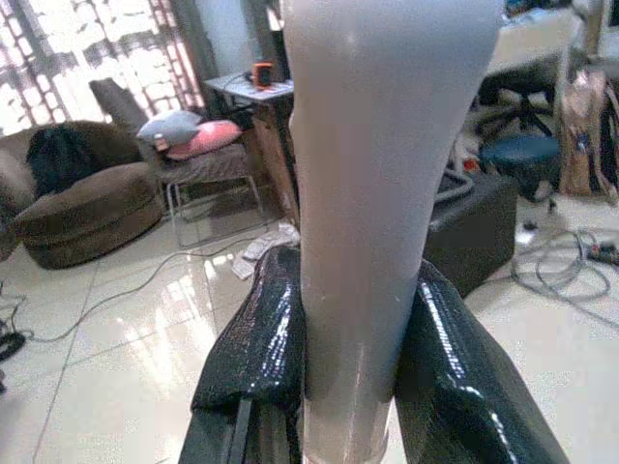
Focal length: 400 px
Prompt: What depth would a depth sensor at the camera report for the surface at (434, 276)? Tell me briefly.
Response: 7.8 cm or so.

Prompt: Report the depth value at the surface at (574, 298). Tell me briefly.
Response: 105.2 cm or so.

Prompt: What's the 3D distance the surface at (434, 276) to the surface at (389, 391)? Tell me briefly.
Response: 2.6 cm

